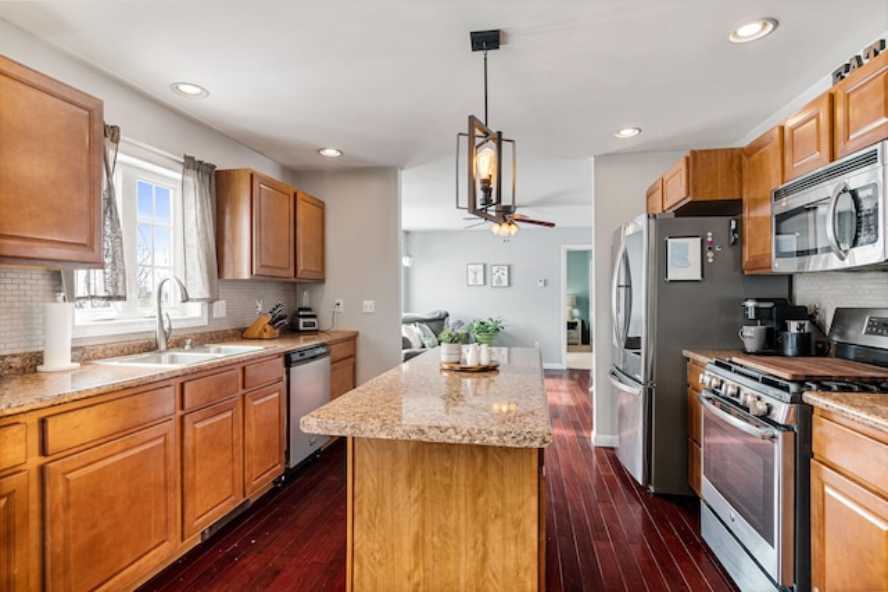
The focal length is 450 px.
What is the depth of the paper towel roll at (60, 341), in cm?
192.1
